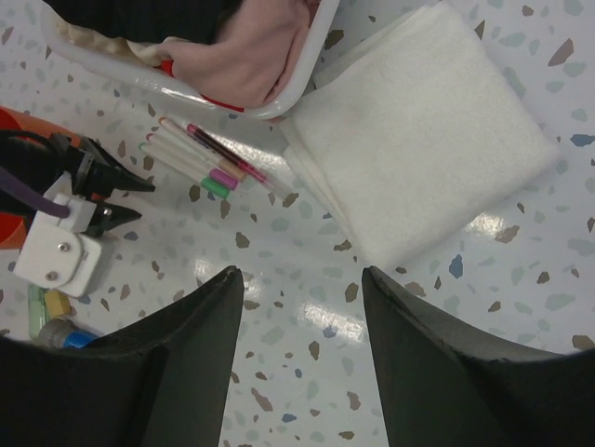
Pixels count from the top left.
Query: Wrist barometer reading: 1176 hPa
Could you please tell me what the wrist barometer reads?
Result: 1176 hPa
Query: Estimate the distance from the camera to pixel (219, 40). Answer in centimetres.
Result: 24.7 centimeters
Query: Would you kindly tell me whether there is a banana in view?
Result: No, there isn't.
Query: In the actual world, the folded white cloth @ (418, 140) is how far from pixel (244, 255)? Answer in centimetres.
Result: 21.1 centimeters
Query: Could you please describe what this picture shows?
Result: A robot's dark gripper fingers are over a speckled surface with a folded white cloth, several pens, a white bin of fabric items, and another gripper beside an orange object at the left.
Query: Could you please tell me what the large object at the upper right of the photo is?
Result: It is a folded white cloth.
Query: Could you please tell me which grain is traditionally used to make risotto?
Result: Rice
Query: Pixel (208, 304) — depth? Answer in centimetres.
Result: 10.2 centimeters
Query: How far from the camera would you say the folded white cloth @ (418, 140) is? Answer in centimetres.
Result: 32.1 centimeters
